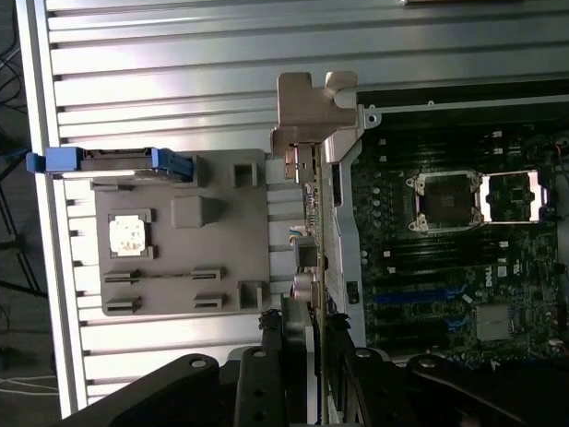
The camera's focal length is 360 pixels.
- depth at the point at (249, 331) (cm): 48
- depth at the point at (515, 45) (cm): 47
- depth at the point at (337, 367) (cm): 11
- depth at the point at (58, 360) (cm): 47
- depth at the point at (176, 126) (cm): 47
